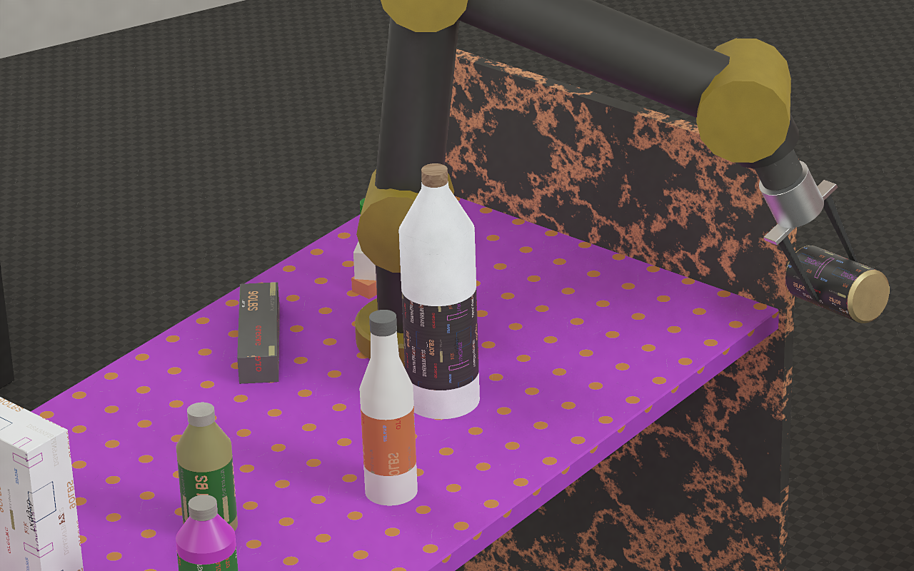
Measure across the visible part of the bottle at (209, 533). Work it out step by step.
Physical span ≈ 6.0 cm
Endpoints: (177, 536), (233, 531)
Span in pixels = √((233 - 177)² + (536 - 531)²) = 56 px
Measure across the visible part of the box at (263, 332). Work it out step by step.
Physical span ≈ 4.9 cm
Endpoints: (239, 332), (279, 333)
Span in pixels = √((279 - 239)² + (333 - 332)²) = 40 px
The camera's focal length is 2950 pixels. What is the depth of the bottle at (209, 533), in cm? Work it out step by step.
Distance from the camera = focal length · physical span / span in pixels = 2950 · 6.0 / 56 = 316.1 cm
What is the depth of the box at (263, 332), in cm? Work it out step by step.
Distance from the camera = focal length · physical span / span in pixels = 2950 · 4.9 / 40 = 361.4 cm
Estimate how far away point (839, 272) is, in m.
3.508
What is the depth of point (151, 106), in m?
5.850
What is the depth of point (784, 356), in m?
3.722
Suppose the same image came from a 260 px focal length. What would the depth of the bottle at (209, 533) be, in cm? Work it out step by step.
Distance from the camera = focal length · physical span / span in pixels = 260 · 6.0 / 56 = 27.9 cm
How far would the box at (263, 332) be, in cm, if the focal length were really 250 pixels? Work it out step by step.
Distance from the camera = focal length · physical span / span in pixels = 250 · 4.9 / 40 = 30.6 cm
